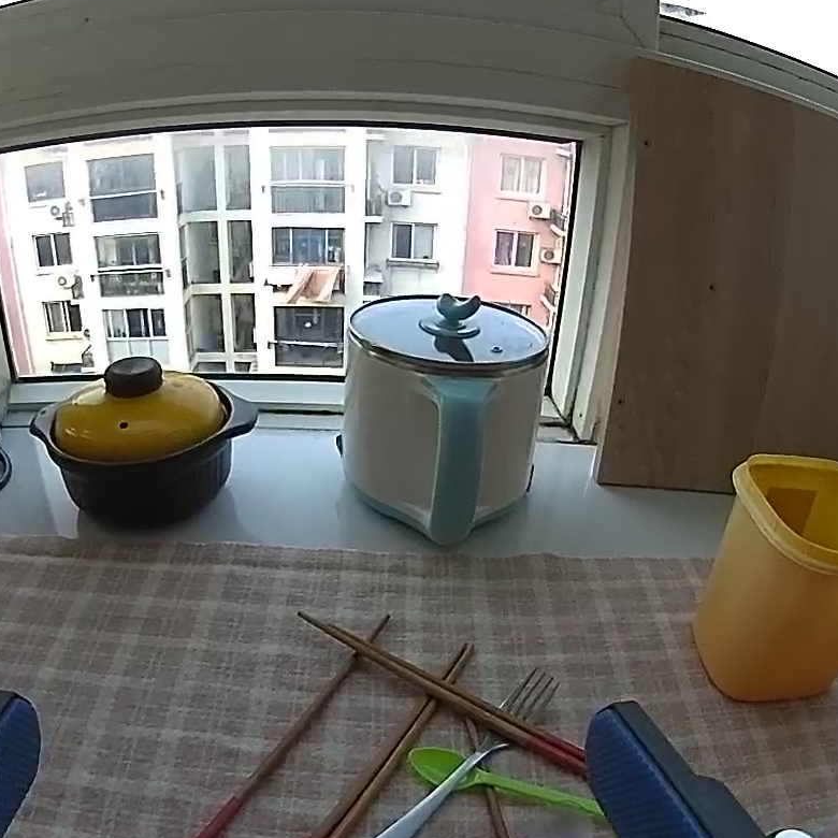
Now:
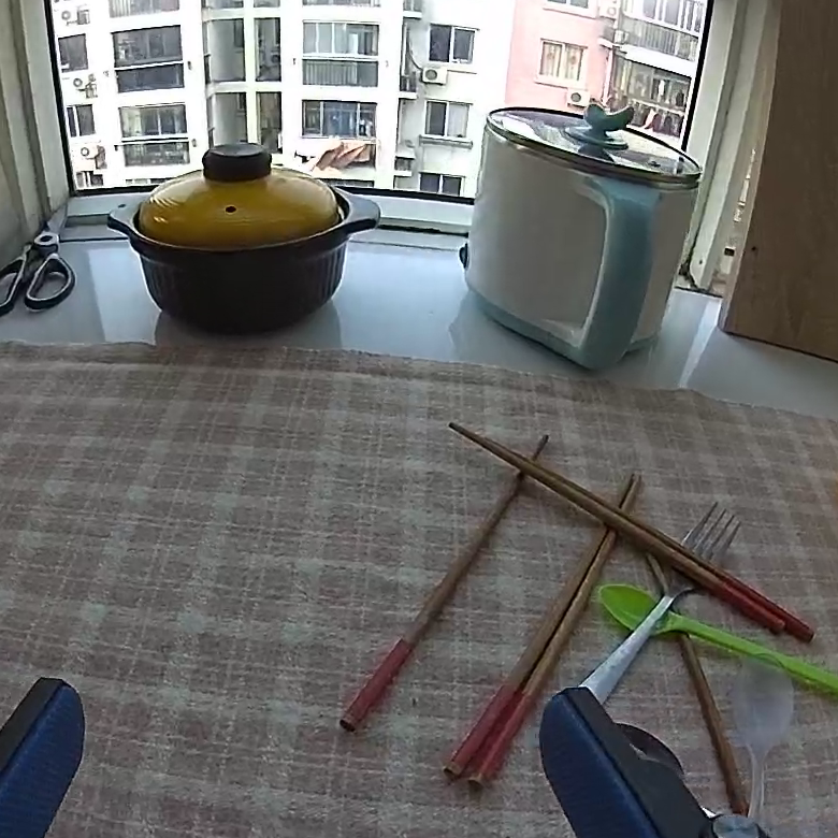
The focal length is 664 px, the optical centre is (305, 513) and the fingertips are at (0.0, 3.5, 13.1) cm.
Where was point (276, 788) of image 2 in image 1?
out of view
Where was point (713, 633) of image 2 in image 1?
[517, 785]
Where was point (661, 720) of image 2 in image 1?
out of view
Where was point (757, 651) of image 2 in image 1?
[560, 798]
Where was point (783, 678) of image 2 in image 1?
[586, 820]
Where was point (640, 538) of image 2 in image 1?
[459, 705]
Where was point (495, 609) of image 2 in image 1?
[318, 771]
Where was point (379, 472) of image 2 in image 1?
[237, 655]
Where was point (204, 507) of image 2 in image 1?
[95, 687]
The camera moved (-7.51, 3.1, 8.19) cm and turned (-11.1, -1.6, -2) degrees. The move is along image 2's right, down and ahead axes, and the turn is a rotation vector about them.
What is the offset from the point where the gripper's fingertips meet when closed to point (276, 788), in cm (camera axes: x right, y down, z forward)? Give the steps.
In image 1: out of view, so can't triangulate
Depth: about 24.2 cm
Right of the camera: about -1.1 cm
Down from the camera: about 10.7 cm
Offset = (right, down, depth) - fingertips = (-1.1, 10.7, 24.2) - (0.0, 3.5, 13.1) = (-1.1, 7.2, 11.1) cm
Is that point where the fingertips would close? no
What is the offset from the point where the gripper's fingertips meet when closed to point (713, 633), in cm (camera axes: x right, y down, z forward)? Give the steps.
In image 1: (517, 785)
Lens distortion: too large to triangulate
Depth: about 27.5 cm
Right of the camera: about 19.9 cm
Down from the camera: about 5.8 cm
Offset = (right, down, depth) - fingertips = (19.9, 5.8, 27.5) - (0.0, 3.5, 13.1) = (19.9, 2.3, 14.4) cm
Is that point where the fingertips would close? no
